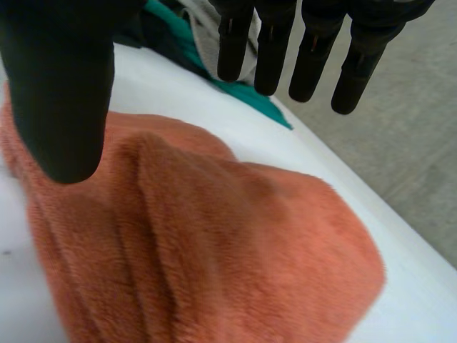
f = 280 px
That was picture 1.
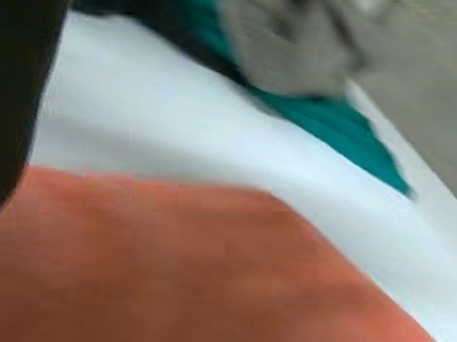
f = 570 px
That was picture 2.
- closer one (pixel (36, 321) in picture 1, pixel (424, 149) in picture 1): Pixel (36, 321) in picture 1.
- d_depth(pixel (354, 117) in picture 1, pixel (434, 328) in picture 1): 396 millimetres.
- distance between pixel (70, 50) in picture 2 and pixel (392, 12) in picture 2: 623 millimetres.
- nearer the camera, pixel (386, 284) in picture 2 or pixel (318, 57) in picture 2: Pixel (386, 284) in picture 2.
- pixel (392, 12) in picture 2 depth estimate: 885 millimetres.
